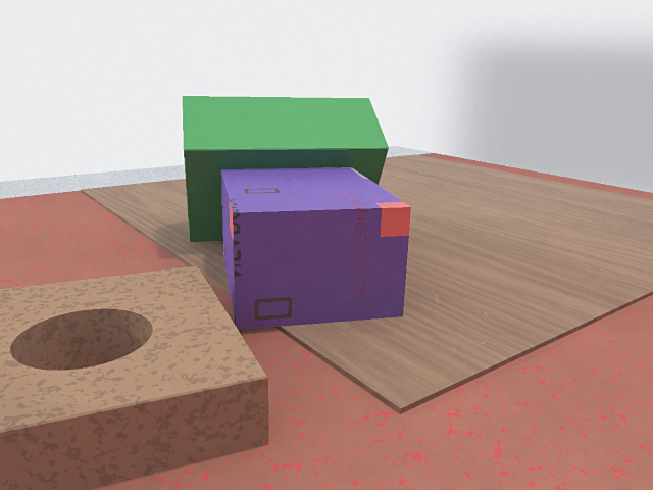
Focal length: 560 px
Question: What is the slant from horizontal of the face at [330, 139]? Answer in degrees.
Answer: 31

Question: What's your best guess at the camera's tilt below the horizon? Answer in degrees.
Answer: 18

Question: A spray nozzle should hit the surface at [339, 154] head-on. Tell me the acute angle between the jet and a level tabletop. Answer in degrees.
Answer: 30

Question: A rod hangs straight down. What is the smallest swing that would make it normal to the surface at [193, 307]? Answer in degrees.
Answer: 0

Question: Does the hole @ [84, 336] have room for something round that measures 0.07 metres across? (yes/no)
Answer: no

